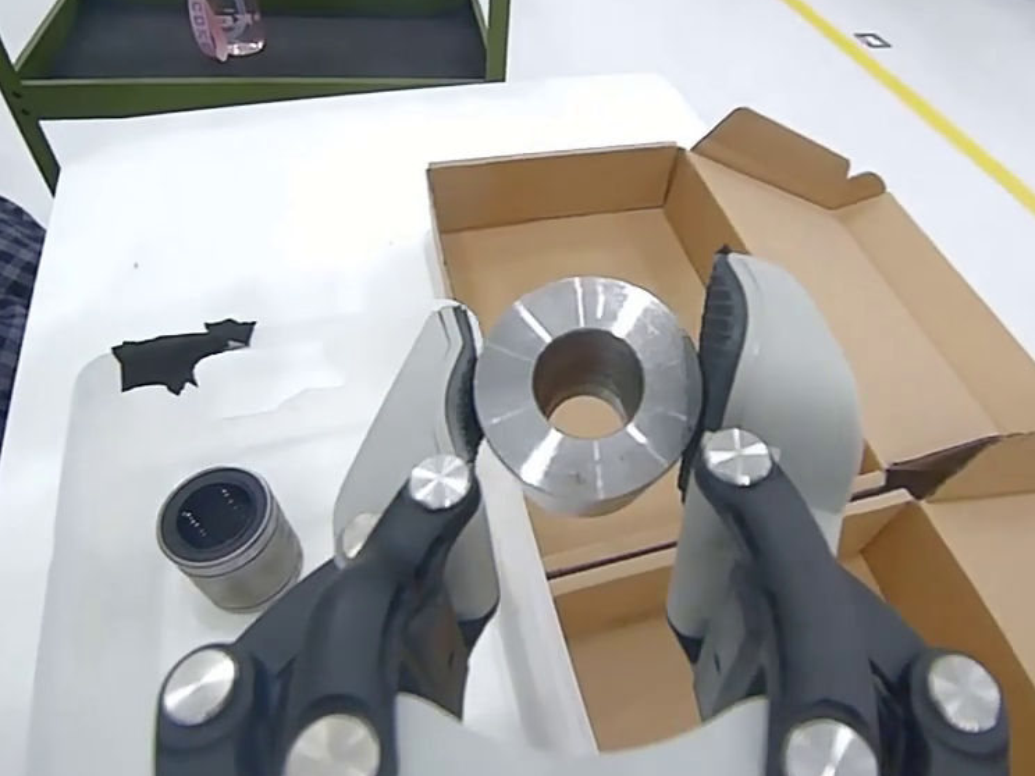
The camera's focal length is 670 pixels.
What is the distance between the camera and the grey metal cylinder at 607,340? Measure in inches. It's about 4.6 in away.
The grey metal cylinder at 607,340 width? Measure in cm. About 3.8 cm, judging by the image.
